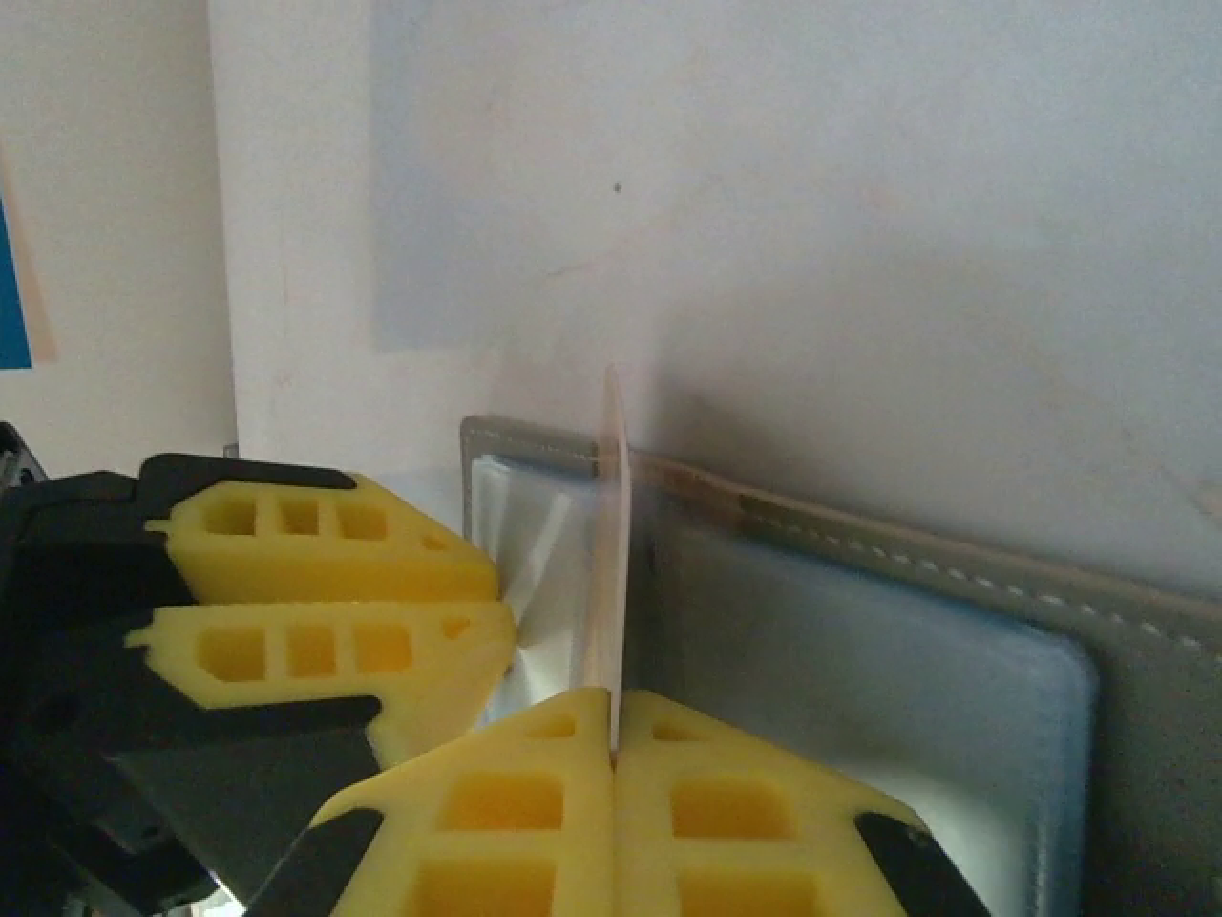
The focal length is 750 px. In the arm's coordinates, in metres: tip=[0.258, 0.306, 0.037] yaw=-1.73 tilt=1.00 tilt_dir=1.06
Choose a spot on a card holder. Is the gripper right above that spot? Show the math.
Card holder: pixel (715, 539)
Going straight down, the gripper lands at: (745, 682)
Gap right in the picture ≈ -0.008 m
Gap up in the picture ≈ 0.019 m
Picture right, in the arm's axes = (cos(yaw), sin(yaw)) = (cos(-1.73), sin(-1.73)) = (-0.159, -0.987)
Picture up, in the arm's axes = (-sin(yaw), cos(yaw)) = (0.987, -0.159)
Move = gap right * picture right + gap up * picture up = -0.008 * (-0.159, -0.987) + 0.019 * (0.987, -0.159) = (0.020, 0.005) m
Goal = tip + move = (0.258, 0.306) + (0.020, 0.005) = (0.278, 0.311) m
Distance to move = sqrt(0.020^2 + 0.005^2) = 0.021 m
Lined up (within 0.02 m)? 0.021 >= 0.02, so no
